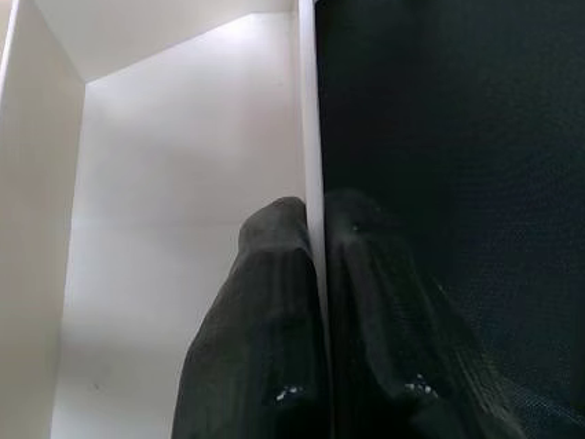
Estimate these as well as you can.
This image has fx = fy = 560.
What's the camera's distance to pixel (x=446, y=110), in cm?
=> 15.5 centimetres.
Now find how far pixel (x=205, y=165) is from pixel (x=563, y=213). In cm, please.
=> 9.4 centimetres.
Need depth of pixel (x=120, y=390) from the camera. In cm, please.
=> 13.1 centimetres.
Which one's further back, pixel (x=205, y=165) or pixel (x=576, y=390)?
=> Pixel (x=205, y=165).
